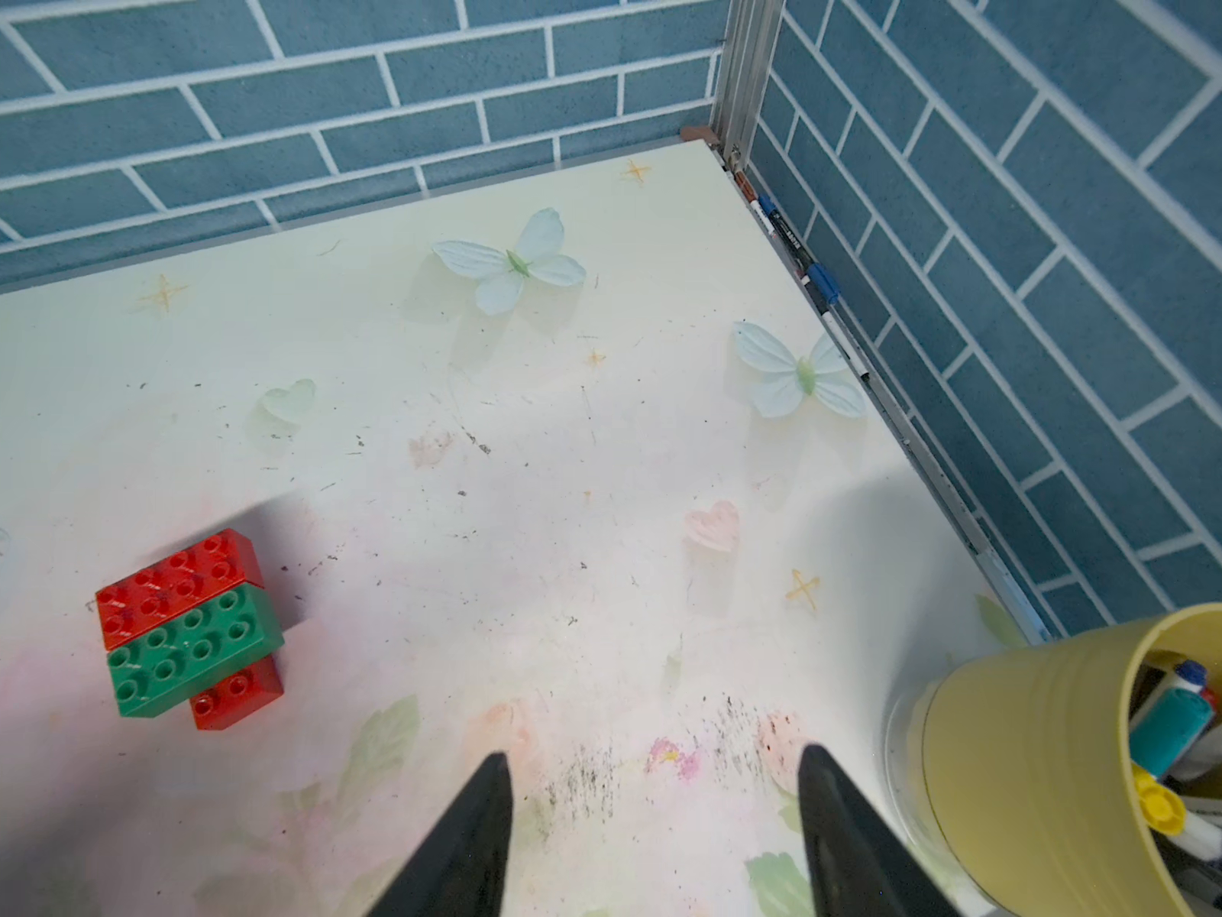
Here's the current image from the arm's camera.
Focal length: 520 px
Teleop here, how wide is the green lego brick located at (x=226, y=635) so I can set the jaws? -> 38 millimetres
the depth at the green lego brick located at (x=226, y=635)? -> 264 millimetres
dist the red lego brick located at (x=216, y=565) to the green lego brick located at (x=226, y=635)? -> 38 millimetres
